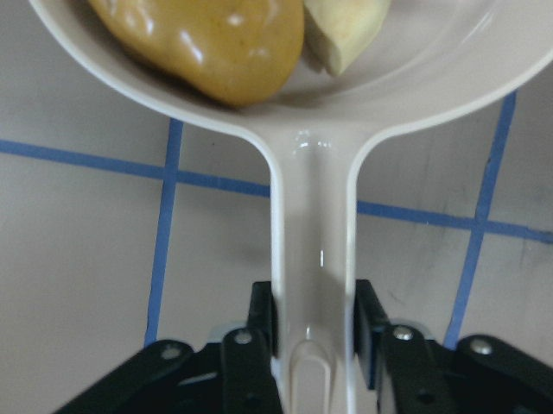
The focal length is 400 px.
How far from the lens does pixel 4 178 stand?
30.6 centimetres

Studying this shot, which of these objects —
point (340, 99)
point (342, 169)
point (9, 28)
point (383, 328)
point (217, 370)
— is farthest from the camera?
point (9, 28)

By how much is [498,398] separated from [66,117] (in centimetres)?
31.3

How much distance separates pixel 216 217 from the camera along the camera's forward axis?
0.309 meters

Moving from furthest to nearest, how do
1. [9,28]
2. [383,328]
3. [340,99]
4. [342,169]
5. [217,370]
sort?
[9,28], [340,99], [342,169], [383,328], [217,370]

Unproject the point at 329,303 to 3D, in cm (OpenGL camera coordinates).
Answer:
(1.7, -3.6, -14.9)

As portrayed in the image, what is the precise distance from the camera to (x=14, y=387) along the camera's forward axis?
1.089 ft

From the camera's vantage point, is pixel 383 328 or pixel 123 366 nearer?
pixel 123 366

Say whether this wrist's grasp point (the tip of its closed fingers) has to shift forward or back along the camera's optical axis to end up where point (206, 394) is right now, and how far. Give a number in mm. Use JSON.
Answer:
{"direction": "back", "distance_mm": 58}

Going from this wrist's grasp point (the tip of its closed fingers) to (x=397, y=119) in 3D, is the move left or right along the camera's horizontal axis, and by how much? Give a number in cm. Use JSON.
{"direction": "right", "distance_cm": 3.1}

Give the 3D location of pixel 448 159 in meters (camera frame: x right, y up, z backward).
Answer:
(0.123, 0.035, -0.301)

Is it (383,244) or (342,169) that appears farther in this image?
(383,244)

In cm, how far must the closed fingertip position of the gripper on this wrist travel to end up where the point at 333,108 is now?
8.5

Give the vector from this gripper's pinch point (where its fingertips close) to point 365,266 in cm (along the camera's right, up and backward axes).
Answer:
(5.2, -0.8, -15.5)

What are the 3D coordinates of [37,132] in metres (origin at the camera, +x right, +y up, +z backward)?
(-0.183, 0.055, -0.300)

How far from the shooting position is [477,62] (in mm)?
171

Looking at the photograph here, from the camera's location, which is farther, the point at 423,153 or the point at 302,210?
the point at 423,153

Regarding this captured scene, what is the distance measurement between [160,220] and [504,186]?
26.2cm

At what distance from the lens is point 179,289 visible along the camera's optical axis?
31.8cm

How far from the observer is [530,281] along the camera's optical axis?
31.5 cm

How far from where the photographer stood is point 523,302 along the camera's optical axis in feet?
1.042

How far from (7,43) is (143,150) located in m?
0.123

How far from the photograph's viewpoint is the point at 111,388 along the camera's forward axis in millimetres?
90

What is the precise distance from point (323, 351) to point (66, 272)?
25.0 cm

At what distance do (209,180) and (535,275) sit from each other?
0.862 ft

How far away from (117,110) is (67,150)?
0.049 m

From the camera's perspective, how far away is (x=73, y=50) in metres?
0.130
